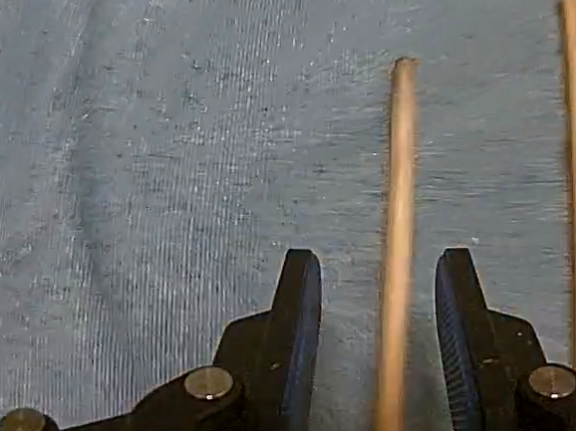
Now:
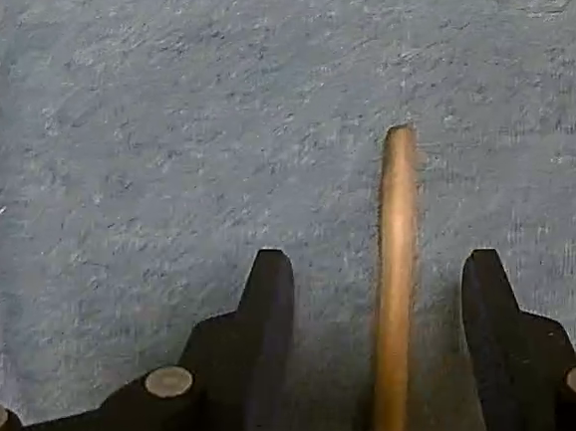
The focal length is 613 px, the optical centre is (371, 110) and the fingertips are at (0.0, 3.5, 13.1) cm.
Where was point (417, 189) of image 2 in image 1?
[418, 107]
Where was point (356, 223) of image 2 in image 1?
[370, 131]
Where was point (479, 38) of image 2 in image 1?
[466, 0]
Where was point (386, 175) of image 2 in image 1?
[394, 92]
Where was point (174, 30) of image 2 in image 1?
out of view
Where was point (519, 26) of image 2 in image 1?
out of view
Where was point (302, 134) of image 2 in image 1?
[328, 65]
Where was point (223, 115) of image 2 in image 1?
[267, 48]
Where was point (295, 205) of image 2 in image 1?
[322, 115]
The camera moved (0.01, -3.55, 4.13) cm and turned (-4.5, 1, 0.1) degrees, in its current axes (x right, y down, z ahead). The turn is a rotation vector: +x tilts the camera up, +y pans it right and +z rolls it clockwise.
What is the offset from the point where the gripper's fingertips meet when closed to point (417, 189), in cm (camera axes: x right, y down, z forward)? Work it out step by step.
Same point in image 1: (418, 107)
Lens distortion: small
Corrected for the turn = (418, 107) rotated by (4.5, -1, -0.1) degrees = (407, 59)
Disparity in y = 59 - 189 = -130 px
Pixels from centre = 59 - 110 = -51 px
Depth = (focal length · move down - pixels from centre · move ahead) / disparity = (613 · (-3.55) - (-51) · 4.13) / (-130) = (-2176.15 - (-210.63)) / (-130) = -1965.52 / (-130) = 15.1 cm
Right of the camera = (x - centre x) · depth / focal length = (417 - 371) · 15.1 / 613 = 1.1 cm
Down from the camera = (y - centre y) · depth / focal length = (189 - 110) · 15.1 / 613 = 1.9 cm
Offset = (right, down, depth) - fingertips = (1.1, 1.9, 15.1) - (0.0, 3.5, 13.1) = (1.1, -1.6, 2.0) cm
Between the fingers? no
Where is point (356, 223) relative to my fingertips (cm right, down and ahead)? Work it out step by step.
Same point in image 1: (370, 131)
Lens distortion: small
Corrected for the turn = (370, 131) rotated by (4.5, -1, -0.1) degrees = (359, 83)
Disparity in y = 83 - 223 = -140 px
Pixels from centre = 83 - 110 = -27 px
Depth = (focal length · move down - pixels from centre · move ahead) / disparity = (613 · (-3.55) - (-27) · 4.13) / (-140) = (-2176.15 - (-111.51)) / (-140) = -2064.64 / (-140) = 14.7 cm
Right of the camera = (x - centre x) · depth / focal length = (356 - 371) · 14.7 / 613 = -0.4 cm
Down from the camera = (y - centre y) · depth / focal length = (223 - 110) · 14.7 / 613 = 2.7 cm
Offset = (right, down, depth) - fingertips = (-0.4, 2.7, 14.7) - (0.0, 3.5, 13.1) = (-0.4, -0.8, 1.6) cm
Between the fingers? no
